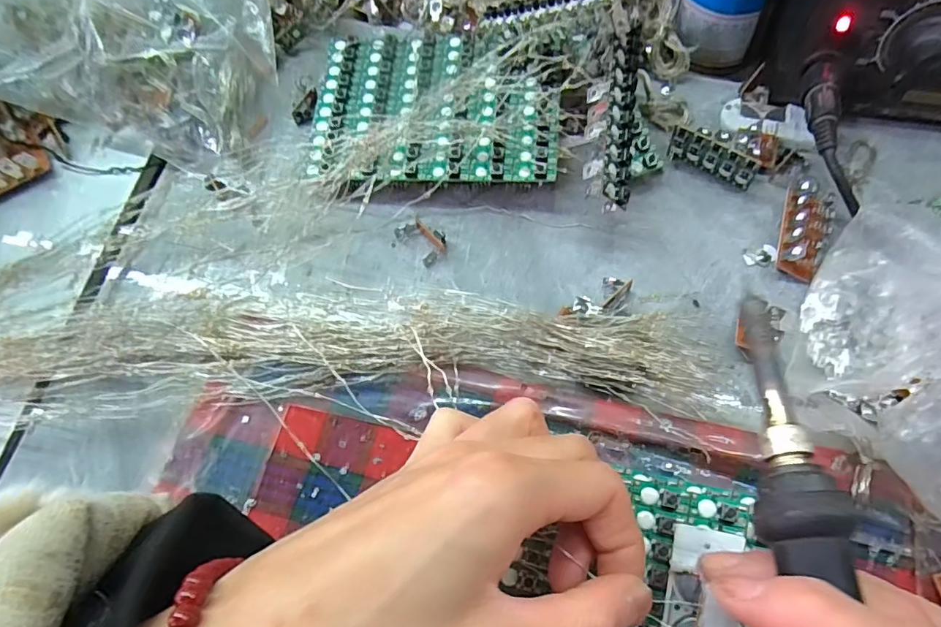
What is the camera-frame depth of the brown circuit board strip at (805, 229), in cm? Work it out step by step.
Edges: (814, 180), (794, 280)
Physical span across the line of sight ≈ 5.0 cm
Span in the image = √((814 − 794)² + (280 − 180)²) = 102 px
Focal length ≈ 520 px
Distance from the camera = focal length × physical span / span in the image = 520 × 5.0 / 102 = 25.5 cm
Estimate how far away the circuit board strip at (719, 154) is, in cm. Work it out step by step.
Edges: (671, 135), (758, 172)
Physical span across the line of sight ≈ 4.9 cm
Span in the image = √((758 − 671)² + (172 − 135)²) = 95 px
Distance from the camera = focal length × physical span / span in the image = 520 × 4.9 / 95 = 26.8 cm
